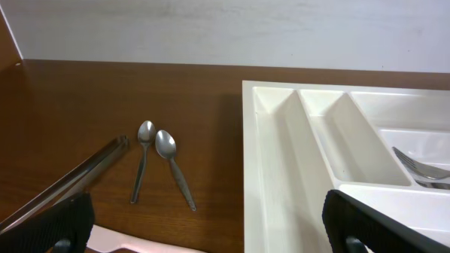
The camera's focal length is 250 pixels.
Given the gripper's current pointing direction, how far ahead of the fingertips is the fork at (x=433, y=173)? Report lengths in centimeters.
18.5
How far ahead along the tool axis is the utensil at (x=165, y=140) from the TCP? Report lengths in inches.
8.9
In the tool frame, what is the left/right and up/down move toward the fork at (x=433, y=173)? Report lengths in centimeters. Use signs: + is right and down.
(29.6, 13.5)
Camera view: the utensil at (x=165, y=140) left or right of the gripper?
left
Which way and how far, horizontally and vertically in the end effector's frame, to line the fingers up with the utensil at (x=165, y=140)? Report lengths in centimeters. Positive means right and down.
(-6.4, 10.9)
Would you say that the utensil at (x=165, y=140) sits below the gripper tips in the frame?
no
